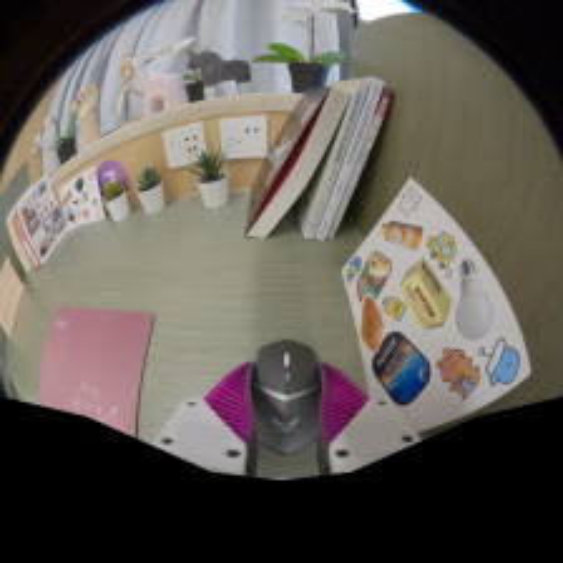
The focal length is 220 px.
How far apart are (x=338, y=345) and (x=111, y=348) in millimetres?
267

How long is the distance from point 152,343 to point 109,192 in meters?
0.393

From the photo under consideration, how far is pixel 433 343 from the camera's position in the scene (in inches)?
5.17

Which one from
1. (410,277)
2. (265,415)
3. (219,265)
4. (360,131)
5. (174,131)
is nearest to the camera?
(265,415)

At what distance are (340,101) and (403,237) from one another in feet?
0.535

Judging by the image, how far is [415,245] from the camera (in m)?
0.168

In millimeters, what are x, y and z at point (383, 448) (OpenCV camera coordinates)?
(38, 63, 56)

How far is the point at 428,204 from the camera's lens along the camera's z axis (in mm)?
155

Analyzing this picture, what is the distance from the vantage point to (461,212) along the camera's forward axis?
0.392ft

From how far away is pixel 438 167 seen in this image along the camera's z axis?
0.437 ft

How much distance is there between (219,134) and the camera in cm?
33.8

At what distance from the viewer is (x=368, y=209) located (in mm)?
302

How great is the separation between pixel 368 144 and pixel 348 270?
0.533 feet

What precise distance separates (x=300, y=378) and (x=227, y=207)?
0.355m

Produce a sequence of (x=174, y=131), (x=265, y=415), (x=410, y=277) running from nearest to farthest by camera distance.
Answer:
(x=265, y=415) → (x=410, y=277) → (x=174, y=131)

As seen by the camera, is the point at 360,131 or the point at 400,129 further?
the point at 360,131

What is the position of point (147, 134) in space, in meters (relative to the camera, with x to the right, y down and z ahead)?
(-0.279, -0.303, 0.308)

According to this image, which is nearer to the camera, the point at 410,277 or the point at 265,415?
the point at 265,415

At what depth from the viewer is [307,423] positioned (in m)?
0.114

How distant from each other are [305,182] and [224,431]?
26.8 cm

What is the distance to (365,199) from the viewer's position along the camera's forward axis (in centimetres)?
30.6

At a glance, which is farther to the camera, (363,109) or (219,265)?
(219,265)

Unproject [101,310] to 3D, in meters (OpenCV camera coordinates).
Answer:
(-0.259, 0.043, 0.232)
